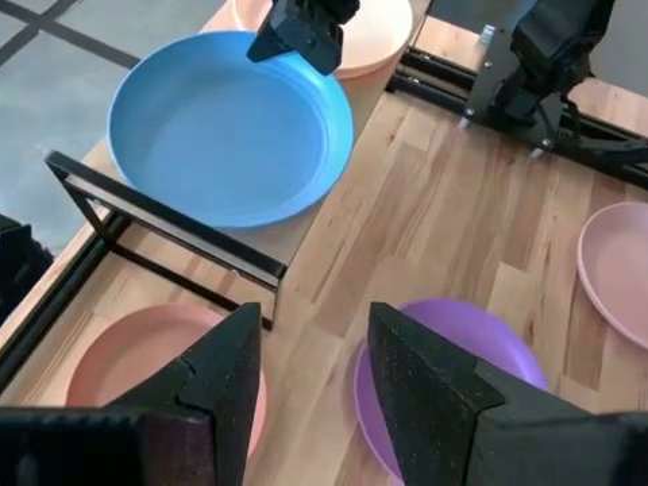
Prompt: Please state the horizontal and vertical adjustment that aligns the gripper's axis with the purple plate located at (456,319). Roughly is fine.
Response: The sideways and vertical offset from the gripper's axis to the purple plate located at (456,319) is 18 centimetres right and 18 centimetres down.

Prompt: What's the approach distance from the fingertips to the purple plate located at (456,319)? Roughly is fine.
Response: Only counting the approach direction, the purple plate located at (456,319) is forward of the fingertip plane by 32 centimetres.

